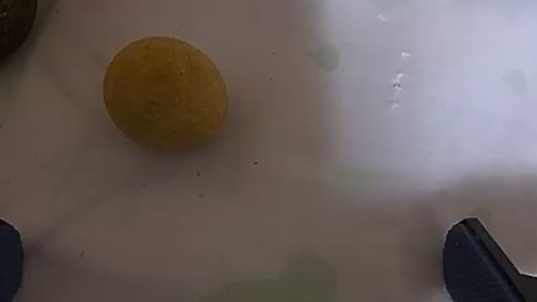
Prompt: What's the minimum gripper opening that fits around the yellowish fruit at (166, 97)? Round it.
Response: Around 0.03 meters across.

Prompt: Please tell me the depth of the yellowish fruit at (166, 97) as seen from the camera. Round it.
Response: 0.11 meters, roughly.

